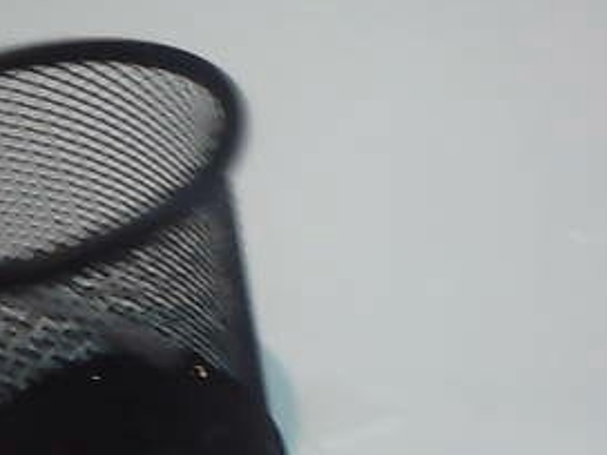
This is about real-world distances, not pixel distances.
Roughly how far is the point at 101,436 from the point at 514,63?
0.839ft

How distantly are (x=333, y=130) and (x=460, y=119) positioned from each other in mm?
46

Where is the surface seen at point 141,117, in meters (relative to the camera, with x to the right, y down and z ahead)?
(-0.035, -0.024, 0.218)

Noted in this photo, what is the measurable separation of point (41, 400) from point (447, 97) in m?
0.233

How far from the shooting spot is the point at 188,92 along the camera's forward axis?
0.206m

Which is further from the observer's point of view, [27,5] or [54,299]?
[27,5]

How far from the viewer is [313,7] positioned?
47.1 cm

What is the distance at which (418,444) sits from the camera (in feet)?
0.828

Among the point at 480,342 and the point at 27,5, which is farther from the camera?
the point at 27,5

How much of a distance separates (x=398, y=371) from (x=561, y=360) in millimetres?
41

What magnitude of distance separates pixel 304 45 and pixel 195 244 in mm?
257

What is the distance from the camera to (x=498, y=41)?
0.425 m

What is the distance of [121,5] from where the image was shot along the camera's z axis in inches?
19.59

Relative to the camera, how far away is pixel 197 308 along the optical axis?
0.209 meters

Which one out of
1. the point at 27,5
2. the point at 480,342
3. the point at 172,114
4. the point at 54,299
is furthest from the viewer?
the point at 27,5

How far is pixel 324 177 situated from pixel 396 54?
0.313 ft

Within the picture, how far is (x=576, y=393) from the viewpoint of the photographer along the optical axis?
26.3 cm

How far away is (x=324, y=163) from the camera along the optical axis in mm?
359

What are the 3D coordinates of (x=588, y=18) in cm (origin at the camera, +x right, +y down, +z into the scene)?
(11.8, -8.7, 43.3)

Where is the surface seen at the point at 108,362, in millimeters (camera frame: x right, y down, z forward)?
(-40, 28, 205)

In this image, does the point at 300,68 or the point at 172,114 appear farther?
the point at 300,68

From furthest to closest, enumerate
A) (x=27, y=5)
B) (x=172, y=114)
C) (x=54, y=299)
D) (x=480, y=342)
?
(x=27, y=5) → (x=480, y=342) → (x=172, y=114) → (x=54, y=299)

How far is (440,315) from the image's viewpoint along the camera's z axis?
11.38 inches
